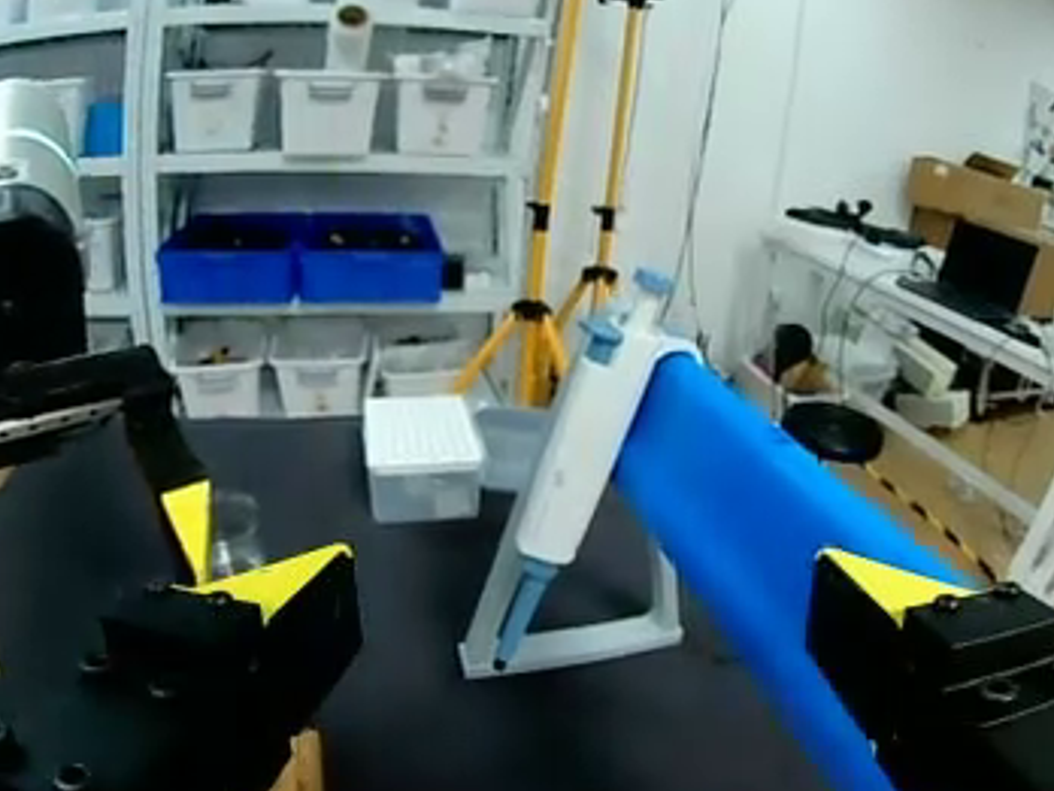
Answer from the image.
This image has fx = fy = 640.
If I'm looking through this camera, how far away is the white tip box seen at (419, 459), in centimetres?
54 centimetres.
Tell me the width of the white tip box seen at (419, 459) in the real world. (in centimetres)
11 centimetres.
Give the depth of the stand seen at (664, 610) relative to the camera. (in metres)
0.43 metres.
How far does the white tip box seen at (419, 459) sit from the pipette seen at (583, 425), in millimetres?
310 millimetres.
